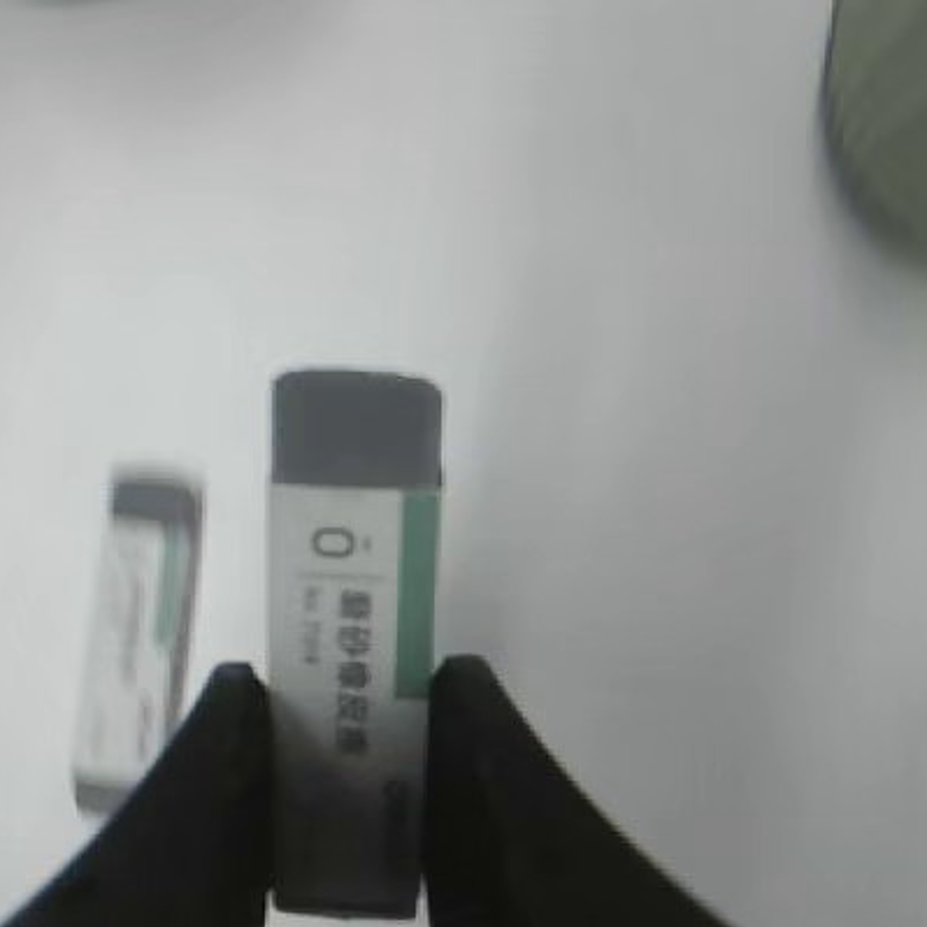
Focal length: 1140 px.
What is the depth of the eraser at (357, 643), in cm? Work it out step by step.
Real size: about 1.5 cm
Endpoints: (270, 643), (433, 643)
Size in pixels = 433 - 270 = 163 px
Distance = focal length * real size / size in pixels = 1140 * 1.5 / 163 = 10.5 cm
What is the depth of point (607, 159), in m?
0.22
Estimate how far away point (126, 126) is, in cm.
21.4
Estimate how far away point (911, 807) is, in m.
0.22
